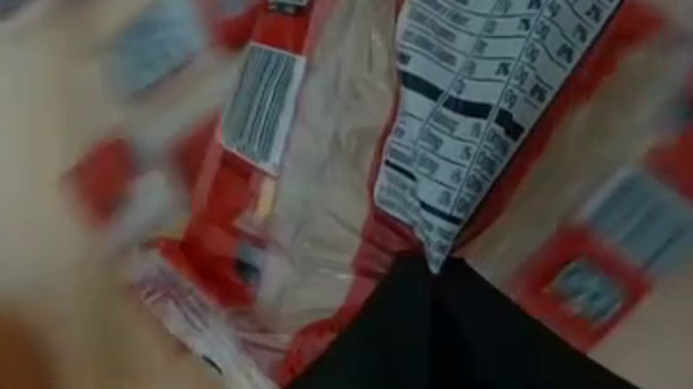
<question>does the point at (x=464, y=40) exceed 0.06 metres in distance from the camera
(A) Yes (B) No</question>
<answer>(A)</answer>
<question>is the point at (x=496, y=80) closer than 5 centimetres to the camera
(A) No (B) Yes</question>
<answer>(A)</answer>
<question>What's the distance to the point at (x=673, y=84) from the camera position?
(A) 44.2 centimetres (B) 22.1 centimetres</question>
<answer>(B)</answer>
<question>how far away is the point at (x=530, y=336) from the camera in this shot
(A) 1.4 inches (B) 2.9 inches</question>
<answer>(B)</answer>
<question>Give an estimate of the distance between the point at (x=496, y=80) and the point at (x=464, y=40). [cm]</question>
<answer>1.2 centimetres</answer>
